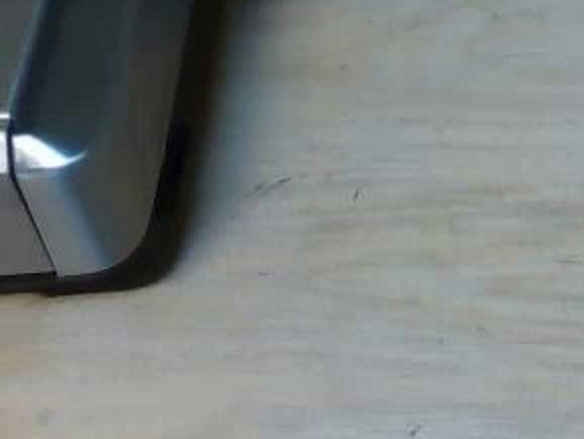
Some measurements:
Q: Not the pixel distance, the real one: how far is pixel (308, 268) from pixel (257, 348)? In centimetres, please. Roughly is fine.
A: Best guess: 3 cm.
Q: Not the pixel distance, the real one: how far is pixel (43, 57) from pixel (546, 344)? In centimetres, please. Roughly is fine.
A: Best guess: 16 cm.
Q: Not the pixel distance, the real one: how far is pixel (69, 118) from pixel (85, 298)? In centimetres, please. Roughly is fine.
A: Best guess: 6 cm.
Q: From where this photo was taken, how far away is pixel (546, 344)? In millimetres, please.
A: The camera is 314 mm from pixel (546, 344).
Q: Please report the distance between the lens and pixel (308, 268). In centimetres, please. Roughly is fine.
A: Estimated at 35 cm.
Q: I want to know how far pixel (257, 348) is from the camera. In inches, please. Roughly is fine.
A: It's about 13 in away.
